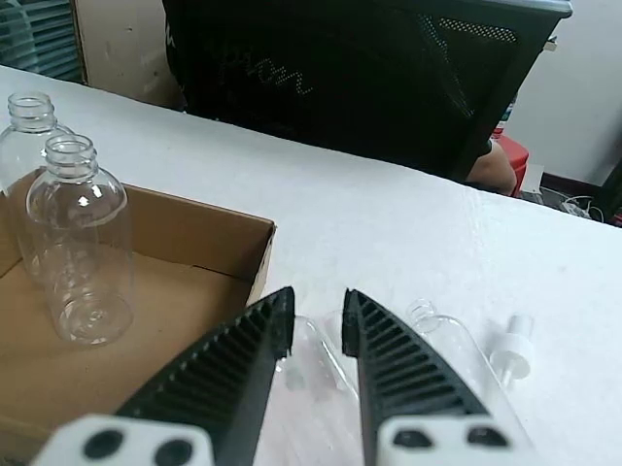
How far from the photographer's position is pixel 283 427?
22.4cm

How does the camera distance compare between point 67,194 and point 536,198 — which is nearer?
point 67,194

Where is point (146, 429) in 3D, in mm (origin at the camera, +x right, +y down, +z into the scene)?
(-29, 33, 73)

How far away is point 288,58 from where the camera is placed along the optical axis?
54.8cm

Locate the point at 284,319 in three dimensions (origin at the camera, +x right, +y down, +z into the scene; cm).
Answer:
(-1.0, 2.5, 12.7)

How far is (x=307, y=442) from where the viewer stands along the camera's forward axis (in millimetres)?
221

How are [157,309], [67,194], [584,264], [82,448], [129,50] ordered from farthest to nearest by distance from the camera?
1. [129,50]
2. [584,264]
3. [157,309]
4. [67,194]
5. [82,448]

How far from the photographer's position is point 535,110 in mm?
2259

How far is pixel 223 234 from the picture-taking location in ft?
0.895

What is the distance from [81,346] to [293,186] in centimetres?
22.2

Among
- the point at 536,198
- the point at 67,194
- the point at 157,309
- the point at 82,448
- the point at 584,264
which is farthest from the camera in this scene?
the point at 536,198

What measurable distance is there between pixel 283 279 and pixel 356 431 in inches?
4.51

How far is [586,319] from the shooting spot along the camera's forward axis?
1.112 feet

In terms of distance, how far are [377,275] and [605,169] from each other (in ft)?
8.395

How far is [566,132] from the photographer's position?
2297mm

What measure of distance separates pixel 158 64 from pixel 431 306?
4.914 ft

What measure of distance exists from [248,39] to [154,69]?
110.8 centimetres

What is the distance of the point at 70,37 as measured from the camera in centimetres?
111.7

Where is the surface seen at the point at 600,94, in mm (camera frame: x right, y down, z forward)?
(1375, -679, 2151)

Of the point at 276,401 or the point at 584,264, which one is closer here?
the point at 276,401

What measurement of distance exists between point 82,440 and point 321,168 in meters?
0.382

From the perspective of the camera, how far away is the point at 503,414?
0.256 metres

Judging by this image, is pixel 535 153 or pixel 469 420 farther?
pixel 535 153
